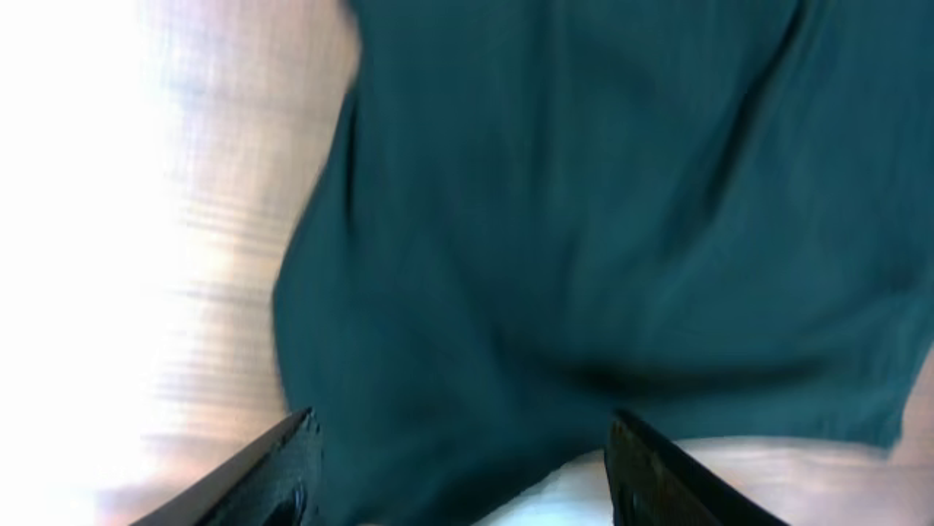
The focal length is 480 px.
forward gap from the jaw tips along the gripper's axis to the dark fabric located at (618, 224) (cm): 17.4
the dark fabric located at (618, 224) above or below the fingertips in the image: above
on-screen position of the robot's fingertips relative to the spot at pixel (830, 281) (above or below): below
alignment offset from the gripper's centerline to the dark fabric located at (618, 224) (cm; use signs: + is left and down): [-8.3, 2.3]
